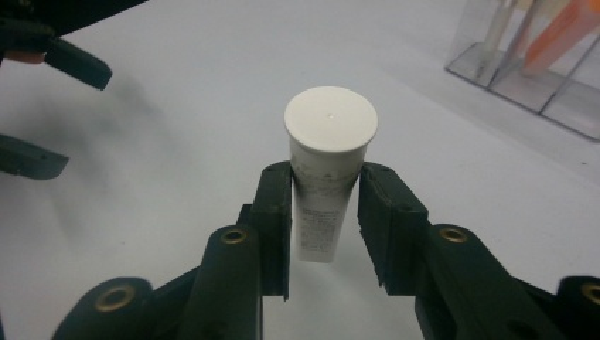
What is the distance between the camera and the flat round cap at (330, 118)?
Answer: 8.3 centimetres
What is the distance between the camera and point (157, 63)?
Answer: 31.2 centimetres
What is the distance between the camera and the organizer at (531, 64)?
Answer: 22.0 centimetres
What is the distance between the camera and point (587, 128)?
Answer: 21.7 centimetres
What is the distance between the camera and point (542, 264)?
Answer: 17.2 centimetres
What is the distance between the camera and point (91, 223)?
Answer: 21.0 centimetres
